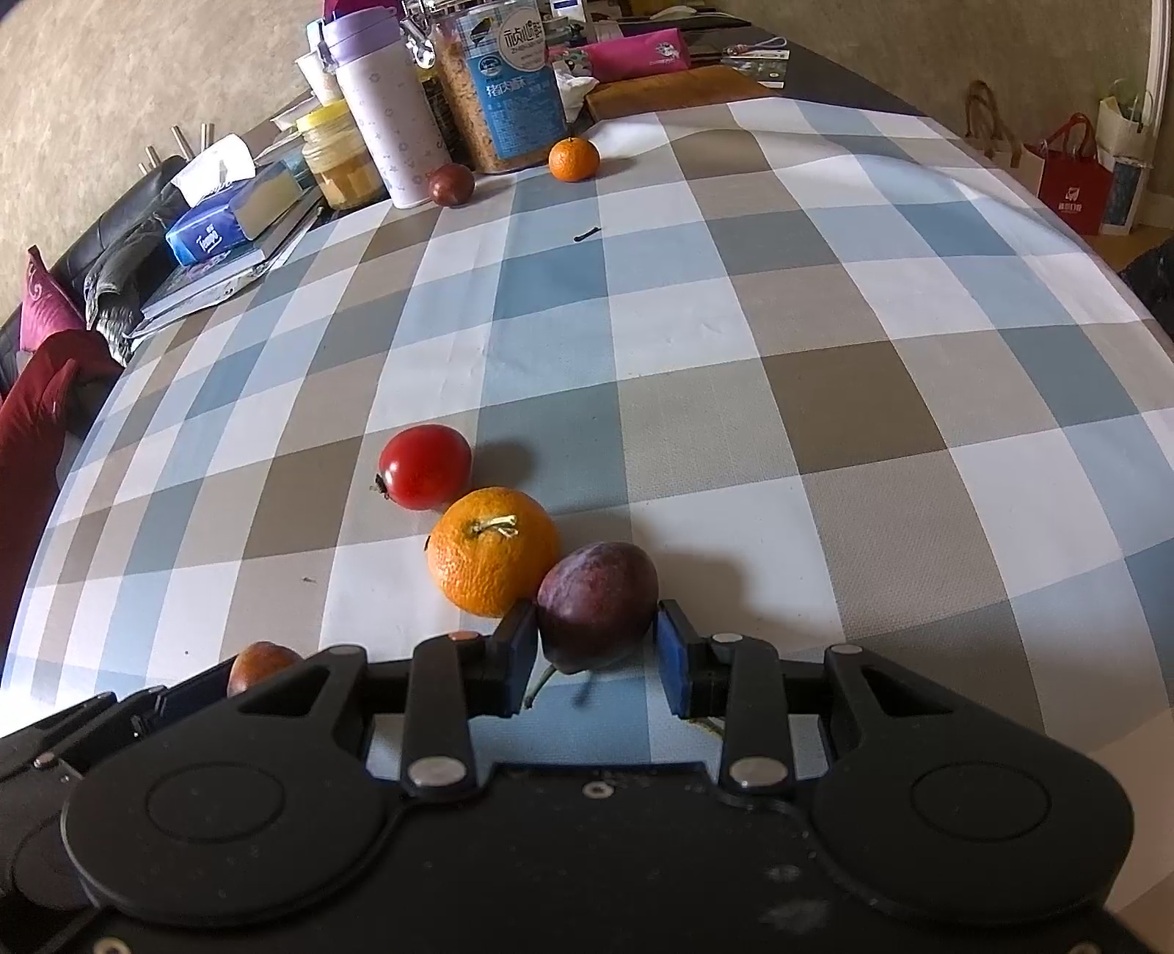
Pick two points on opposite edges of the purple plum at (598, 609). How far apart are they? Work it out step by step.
True size ≈ 3.1 cm
Endpoints: (586, 545), (610, 664)
Size in the image = √((610 - 586)² + (664 - 545)²) = 121 px
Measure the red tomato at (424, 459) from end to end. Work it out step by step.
True size ≈ 3.4 cm
Endpoints: (424, 423), (424, 511)
Size in the image = 511 - 423 = 88 px
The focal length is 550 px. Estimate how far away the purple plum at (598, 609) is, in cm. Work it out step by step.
Depth = focal length · true size / size in the image = 550 · 3.1 / 121 = 14.1 cm
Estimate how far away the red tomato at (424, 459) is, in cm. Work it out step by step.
Depth = focal length · true size / size in the image = 550 · 3.4 / 88 = 21.2 cm
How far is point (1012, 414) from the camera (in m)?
0.181
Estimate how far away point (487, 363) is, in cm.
26.0
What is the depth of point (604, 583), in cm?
13.2
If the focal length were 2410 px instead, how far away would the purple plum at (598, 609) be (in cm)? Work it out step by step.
Depth = focal length · true size / size in the image = 2410 · 3.1 / 121 = 61.7 cm
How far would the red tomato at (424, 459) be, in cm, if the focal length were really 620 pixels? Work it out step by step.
Depth = focal length · true size / size in the image = 620 · 3.4 / 88 = 24.0 cm
